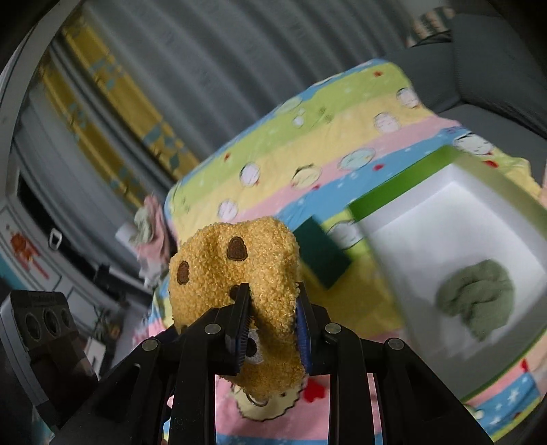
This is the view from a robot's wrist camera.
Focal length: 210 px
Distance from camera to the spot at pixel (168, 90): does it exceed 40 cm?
yes

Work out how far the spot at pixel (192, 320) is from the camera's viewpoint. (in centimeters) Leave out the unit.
11.5

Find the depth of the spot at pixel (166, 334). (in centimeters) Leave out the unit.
12.7

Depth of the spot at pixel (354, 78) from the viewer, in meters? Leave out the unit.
0.477

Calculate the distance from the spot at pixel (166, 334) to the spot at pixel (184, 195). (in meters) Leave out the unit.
0.697

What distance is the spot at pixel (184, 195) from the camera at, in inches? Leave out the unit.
29.1

